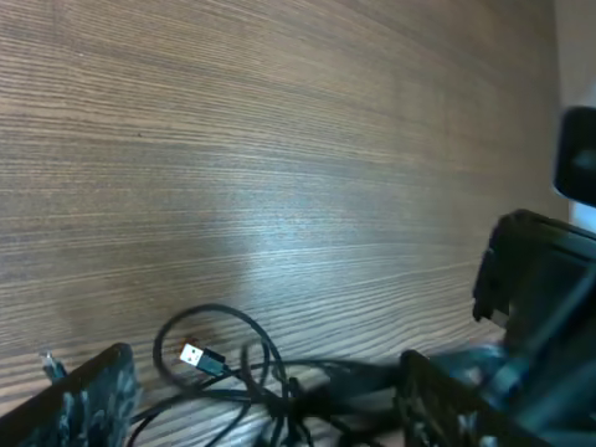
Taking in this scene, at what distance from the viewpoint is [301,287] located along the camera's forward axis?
34.0cm

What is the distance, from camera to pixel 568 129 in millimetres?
149

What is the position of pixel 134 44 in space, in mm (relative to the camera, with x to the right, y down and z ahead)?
(-106, -116, 253)

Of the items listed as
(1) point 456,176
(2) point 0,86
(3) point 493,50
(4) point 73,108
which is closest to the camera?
(2) point 0,86

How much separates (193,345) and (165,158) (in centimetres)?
12.8

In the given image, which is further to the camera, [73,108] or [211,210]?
[211,210]

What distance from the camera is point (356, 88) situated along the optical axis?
1.322 ft

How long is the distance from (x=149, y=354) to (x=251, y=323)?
0.08m

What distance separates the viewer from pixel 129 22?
9.89 inches

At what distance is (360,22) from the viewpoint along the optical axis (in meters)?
0.41

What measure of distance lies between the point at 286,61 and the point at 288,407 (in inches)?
11.29

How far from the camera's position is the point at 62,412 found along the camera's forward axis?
61 millimetres

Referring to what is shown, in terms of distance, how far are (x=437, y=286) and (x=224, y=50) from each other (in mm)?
354

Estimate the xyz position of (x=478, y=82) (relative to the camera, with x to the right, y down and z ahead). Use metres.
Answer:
(0.256, -0.200, 0.588)

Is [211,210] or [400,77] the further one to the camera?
[400,77]

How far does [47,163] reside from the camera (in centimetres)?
21.6

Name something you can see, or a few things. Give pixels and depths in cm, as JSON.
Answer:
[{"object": "silvery USB plug", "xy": [203, 358], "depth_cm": 27.5}]

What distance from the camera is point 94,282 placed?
229 millimetres
